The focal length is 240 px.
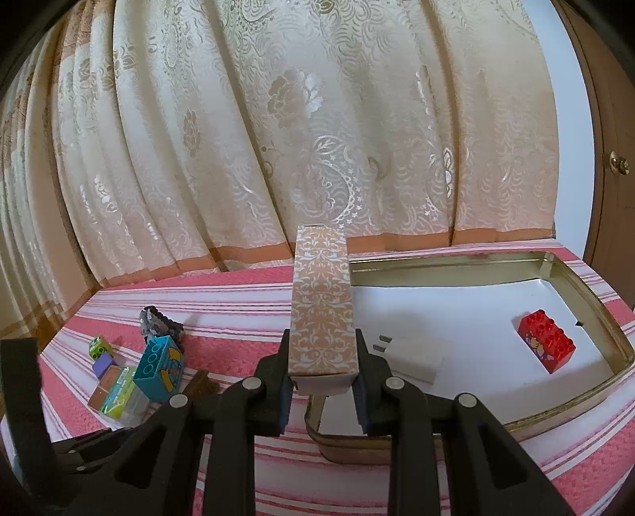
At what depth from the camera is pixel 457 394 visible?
0.15 metres

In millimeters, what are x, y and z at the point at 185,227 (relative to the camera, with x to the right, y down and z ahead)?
(-243, -84, 388)

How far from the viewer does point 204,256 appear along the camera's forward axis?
425 mm

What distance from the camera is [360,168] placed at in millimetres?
321

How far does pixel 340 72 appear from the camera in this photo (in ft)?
0.80

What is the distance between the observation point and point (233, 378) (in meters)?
0.22

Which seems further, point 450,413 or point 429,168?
point 429,168

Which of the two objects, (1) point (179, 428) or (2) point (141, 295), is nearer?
(1) point (179, 428)

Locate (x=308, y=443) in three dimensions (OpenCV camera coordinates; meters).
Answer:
(-0.009, 0.129, 0.152)

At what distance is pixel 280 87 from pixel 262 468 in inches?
16.81

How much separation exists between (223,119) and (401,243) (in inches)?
13.55

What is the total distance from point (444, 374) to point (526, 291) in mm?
171

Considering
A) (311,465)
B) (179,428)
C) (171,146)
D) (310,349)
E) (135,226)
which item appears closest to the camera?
(179,428)

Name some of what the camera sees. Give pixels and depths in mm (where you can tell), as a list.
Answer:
- tall patterned peach box (322,306): 93 mm
- white plug adapter (413,357): 175 mm
- gold tin tray (618,337)
- red toy brick (545,345)

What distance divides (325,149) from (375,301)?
0.713 ft

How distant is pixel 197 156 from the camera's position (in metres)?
0.34

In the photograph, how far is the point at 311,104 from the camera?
0.28m

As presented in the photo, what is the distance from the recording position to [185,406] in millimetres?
58
